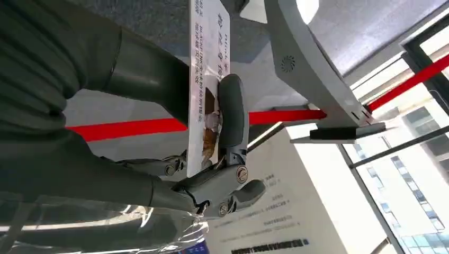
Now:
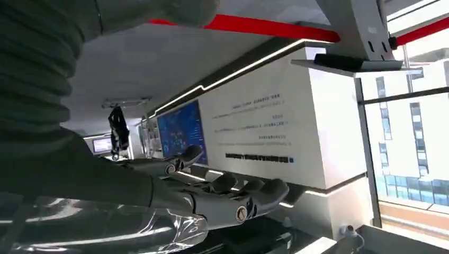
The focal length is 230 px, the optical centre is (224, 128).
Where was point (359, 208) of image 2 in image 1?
out of view
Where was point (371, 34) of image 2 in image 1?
[350, 106]
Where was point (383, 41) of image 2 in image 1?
[361, 109]
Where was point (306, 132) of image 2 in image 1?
[312, 207]
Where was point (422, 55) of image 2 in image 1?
[385, 115]
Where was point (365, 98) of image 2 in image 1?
[353, 161]
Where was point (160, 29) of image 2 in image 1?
[151, 135]
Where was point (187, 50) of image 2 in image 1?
[176, 150]
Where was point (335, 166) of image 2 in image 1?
[354, 238]
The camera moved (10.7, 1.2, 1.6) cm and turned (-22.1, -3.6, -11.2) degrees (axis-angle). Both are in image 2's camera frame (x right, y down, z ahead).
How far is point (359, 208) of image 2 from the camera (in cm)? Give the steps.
Same point in image 1: out of view, so can't triangulate
Depth by eye ~ 311.9 cm
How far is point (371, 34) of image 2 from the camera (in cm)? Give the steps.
Same point in image 1: (350, 106)
Lens distortion: small
With the camera's turn undone = (350, 106) rotated by (22.1, 3.6, 11.2) degrees = (395, 38)
Shift in x = 395 - 371 = 24 px
Pixels from centre = 395 - 224 = 171 px
Depth = (focal length * move right - pixels from centre * move ahead) / shift = (230 * 10.7 - 171 * 1.6) / 24 = (2461 - 273.6) / 24 = 2187.4 / 24 = 91.1 cm
